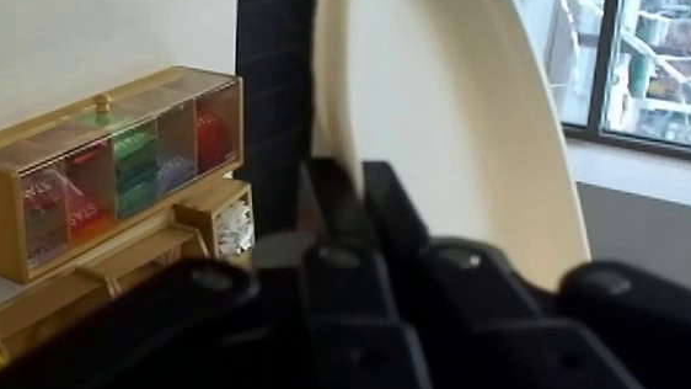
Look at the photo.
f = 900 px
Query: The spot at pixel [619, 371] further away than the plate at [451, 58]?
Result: no
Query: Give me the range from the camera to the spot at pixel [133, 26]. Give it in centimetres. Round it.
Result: Somewhere near 98 centimetres.
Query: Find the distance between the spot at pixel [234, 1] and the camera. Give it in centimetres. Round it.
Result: Around 115 centimetres.
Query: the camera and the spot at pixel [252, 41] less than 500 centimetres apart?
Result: yes
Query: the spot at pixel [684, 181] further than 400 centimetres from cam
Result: no
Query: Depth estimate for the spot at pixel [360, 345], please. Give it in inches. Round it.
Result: It's 4 inches away.
